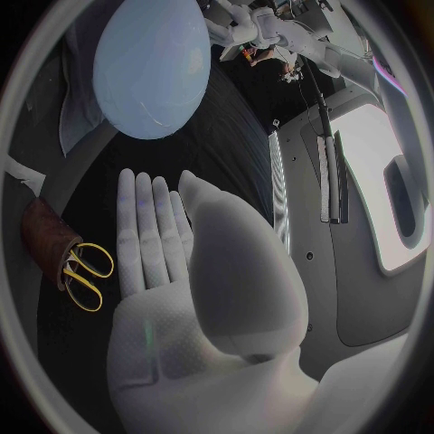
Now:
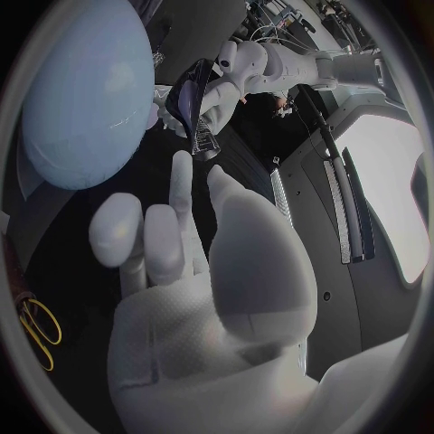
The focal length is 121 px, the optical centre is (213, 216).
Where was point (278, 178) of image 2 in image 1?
[276, 141]
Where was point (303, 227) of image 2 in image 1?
[295, 191]
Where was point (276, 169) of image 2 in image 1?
[275, 131]
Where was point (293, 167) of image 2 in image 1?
[292, 133]
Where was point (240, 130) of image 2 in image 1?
[243, 87]
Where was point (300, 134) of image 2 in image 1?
[303, 102]
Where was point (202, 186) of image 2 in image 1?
[206, 143]
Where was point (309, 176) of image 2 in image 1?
[307, 145]
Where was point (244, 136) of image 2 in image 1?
[245, 94]
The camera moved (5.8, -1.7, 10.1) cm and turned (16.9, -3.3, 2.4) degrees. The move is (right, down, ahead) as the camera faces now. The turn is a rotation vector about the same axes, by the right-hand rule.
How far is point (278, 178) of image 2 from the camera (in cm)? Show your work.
Match in image 1: (276, 141)
Lens distortion: too large to triangulate
Depth ≈ 252.7 cm
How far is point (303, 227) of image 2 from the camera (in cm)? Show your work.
Match in image 1: (295, 191)
Lens distortion: too large to triangulate
Depth ≈ 144.9 cm
